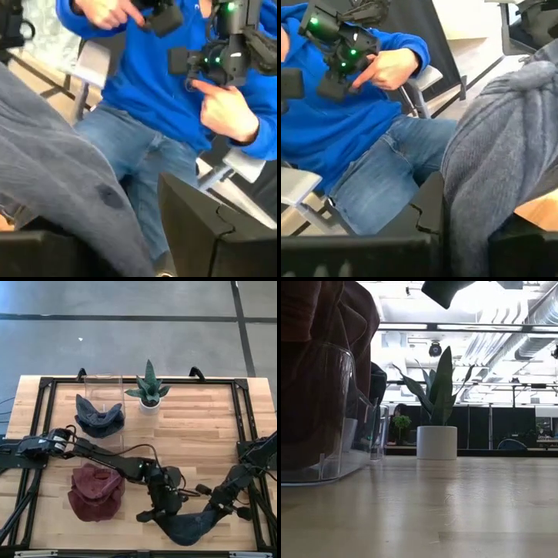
| fingertip-to-cloth near column 20, row 146 displacement | Left by 1.6 in, up by 1.0 in and back by 0.7 in. |
